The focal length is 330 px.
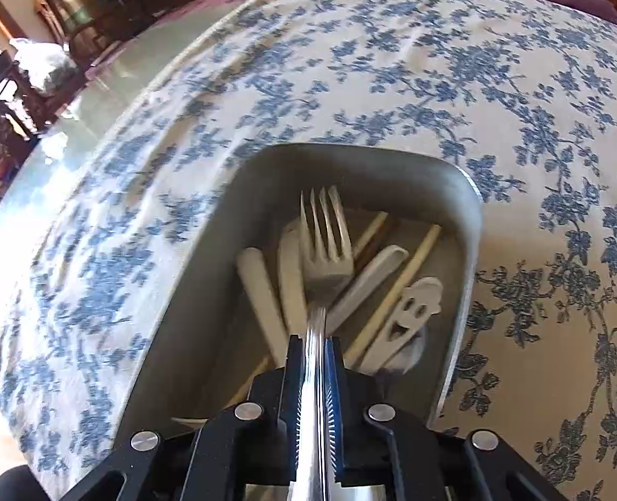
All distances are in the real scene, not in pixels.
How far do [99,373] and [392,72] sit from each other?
349 millimetres

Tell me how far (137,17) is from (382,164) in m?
1.798

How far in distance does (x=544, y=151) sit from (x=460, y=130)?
2.60 inches

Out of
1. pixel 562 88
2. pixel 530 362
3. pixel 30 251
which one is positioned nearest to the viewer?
pixel 530 362

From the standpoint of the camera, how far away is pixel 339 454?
68 millimetres

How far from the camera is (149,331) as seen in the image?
0.203 m

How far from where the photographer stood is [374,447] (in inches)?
2.74

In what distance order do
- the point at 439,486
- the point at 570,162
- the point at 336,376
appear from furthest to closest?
the point at 570,162 > the point at 336,376 > the point at 439,486

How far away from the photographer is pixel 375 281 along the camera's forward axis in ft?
0.550

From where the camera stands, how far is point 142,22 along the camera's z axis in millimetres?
1232

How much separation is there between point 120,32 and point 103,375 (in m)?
1.729

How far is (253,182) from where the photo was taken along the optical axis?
178 mm

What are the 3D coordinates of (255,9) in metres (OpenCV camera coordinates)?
(-0.095, -0.427, 0.471)

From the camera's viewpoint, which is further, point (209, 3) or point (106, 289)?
point (209, 3)

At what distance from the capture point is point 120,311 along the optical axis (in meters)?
0.220

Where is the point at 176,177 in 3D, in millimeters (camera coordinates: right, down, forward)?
(-116, -65, 274)

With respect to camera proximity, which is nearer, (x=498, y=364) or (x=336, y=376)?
(x=336, y=376)

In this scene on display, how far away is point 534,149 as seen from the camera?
190 millimetres

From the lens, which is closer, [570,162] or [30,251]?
[570,162]

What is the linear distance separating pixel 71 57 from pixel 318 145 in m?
1.734

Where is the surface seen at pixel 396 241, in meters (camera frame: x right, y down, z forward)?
(0.049, -0.005, 0.183)

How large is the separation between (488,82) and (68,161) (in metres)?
0.548

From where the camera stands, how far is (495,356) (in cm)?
14.0
